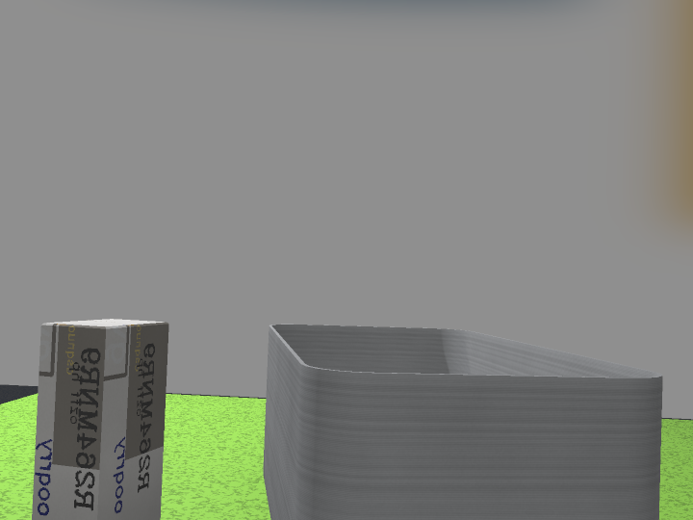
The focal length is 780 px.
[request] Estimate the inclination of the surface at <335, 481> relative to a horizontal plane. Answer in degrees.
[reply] 90°
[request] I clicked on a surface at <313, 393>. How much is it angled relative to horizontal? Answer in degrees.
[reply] 90°
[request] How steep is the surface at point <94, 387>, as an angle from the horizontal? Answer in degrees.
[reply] 90°
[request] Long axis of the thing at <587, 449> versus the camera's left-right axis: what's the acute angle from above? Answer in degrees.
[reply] 81°
